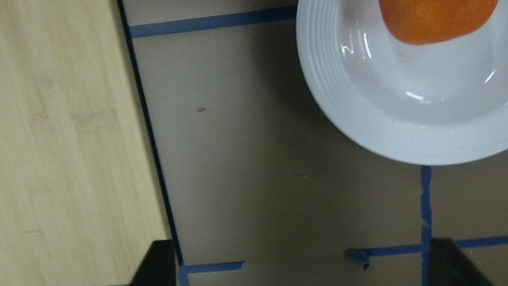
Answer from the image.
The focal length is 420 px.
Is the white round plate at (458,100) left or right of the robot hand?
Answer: Right, no doubt.
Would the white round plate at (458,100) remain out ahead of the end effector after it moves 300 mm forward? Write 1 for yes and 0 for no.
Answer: 0
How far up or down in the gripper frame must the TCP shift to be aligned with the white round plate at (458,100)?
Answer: Shift 37 mm up to line up.
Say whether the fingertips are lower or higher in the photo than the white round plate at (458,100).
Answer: In the photo, the fingertips appear lower than the white round plate at (458,100).
